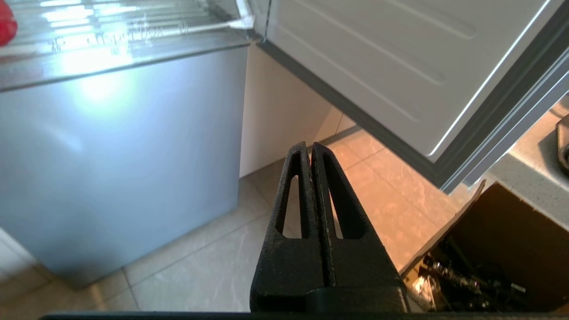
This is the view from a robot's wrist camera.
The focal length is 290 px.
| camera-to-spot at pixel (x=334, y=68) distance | 414 millimetres |
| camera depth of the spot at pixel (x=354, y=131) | 1609 millimetres |
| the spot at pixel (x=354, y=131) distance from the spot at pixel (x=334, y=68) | 1238 millimetres |
